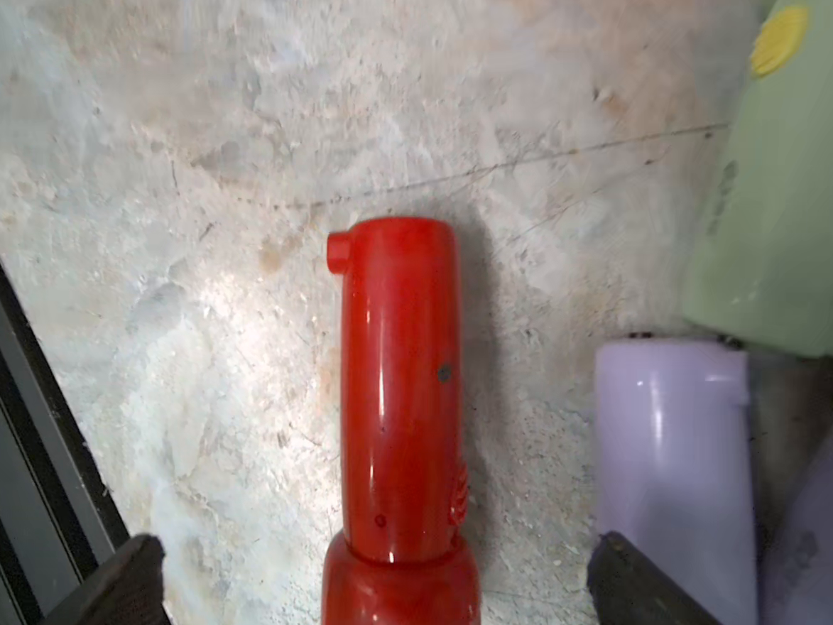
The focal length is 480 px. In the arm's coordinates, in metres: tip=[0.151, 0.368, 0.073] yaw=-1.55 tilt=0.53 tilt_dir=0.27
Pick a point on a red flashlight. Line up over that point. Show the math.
Red flashlight: at (403, 584)
Where the gripper would land: (385, 500)
Offset right in the image ≈ 0.006 m
Offset up in the image ≈ -0.019 m
Image right, in the arm's axes = (cos(yaw), sin(yaw)) = (cos(-1.55), sin(-1.55)) = (0.021, -1.000)
Image up, in the arm's axes = (-sin(yaw), cos(yaw)) = (1.000, 0.021)
Move = offset right * image right + offset up * image up = 0.006 * (0.021, -1.000) + (-0.019) * (1.000, 0.021) = (-0.019, -0.006) m
Goal = tip + move = (0.151, 0.368) + (-0.019, -0.006) = (0.132, 0.362) m
Length of the move = sqrt((-0.019)^2 + (-0.006)^2) = 0.01992 m
Lined up already (within 0.02 m)? 0.01992 < 0.02, so yes
